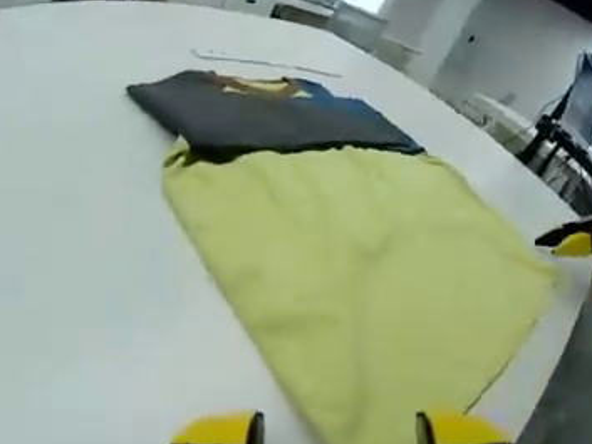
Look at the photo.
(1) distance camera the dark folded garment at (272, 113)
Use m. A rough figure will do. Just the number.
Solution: 0.37
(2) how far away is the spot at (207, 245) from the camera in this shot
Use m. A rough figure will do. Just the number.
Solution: 0.20
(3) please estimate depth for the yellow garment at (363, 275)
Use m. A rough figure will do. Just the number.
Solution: 0.23
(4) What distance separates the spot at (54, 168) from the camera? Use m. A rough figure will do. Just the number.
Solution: 0.21
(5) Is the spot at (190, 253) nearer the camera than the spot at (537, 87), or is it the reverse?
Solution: spot at (190, 253)
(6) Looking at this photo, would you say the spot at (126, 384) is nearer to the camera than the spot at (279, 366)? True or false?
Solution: True
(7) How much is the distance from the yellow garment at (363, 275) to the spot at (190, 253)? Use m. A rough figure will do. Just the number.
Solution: 0.11
